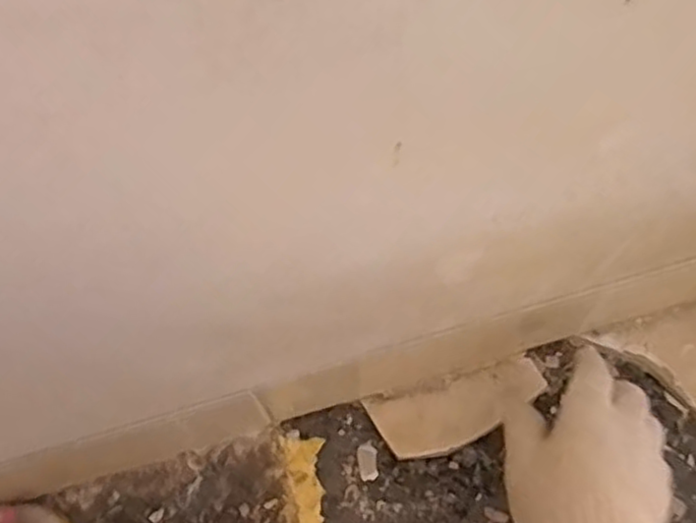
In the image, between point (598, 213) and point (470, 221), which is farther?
point (598, 213)

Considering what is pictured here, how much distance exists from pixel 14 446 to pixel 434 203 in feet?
0.971

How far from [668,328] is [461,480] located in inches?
8.38

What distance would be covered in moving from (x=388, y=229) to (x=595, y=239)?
15.2cm

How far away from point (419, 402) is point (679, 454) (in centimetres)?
20.4

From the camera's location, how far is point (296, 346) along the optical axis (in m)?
0.418

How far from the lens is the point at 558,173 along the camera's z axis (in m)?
0.336

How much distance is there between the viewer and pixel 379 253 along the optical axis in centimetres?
35.1

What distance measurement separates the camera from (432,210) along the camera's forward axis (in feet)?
1.098

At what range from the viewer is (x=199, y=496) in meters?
0.556

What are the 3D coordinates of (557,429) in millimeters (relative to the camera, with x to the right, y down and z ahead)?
(128, 102, 440)

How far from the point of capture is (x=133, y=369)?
15.67 inches

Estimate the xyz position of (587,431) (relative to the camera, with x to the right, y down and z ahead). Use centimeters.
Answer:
(14.2, 10.1, 43.0)

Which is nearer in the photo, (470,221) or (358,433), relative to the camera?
(470,221)

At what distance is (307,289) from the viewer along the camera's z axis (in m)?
0.368

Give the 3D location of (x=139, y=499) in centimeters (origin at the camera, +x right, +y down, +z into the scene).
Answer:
(-16.1, 18.4, 55.8)

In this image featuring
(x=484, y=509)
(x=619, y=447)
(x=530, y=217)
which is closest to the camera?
(x=530, y=217)

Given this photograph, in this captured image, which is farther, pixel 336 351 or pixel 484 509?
pixel 484 509

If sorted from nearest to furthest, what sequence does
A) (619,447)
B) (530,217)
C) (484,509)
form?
(530,217) < (619,447) < (484,509)

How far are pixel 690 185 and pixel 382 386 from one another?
0.916 ft

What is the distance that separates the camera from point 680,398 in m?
0.573

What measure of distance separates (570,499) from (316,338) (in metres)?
0.168

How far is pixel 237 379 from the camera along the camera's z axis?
446mm
